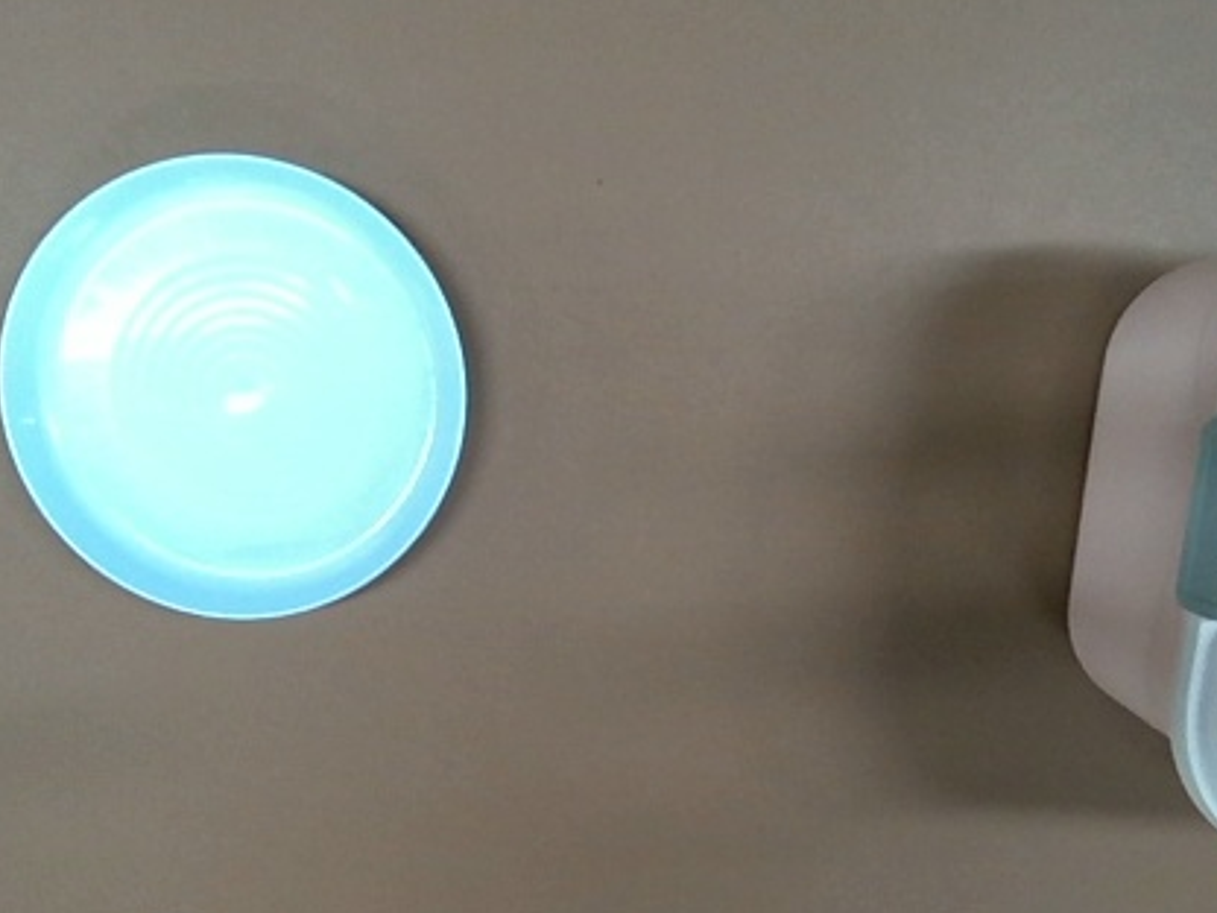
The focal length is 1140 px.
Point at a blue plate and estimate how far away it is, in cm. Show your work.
Location: (235, 370)
Endpoints: (1, 386), (463, 386)
Apparent size = 463 - 1 = 462 px
Actual size ≈ 18.4 cm
Depth = focal length · actual size / apparent size = 1140 · 18.4 / 462 = 45.4 cm
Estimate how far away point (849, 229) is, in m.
0.48
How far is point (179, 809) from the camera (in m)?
0.50
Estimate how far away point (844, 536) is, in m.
0.51
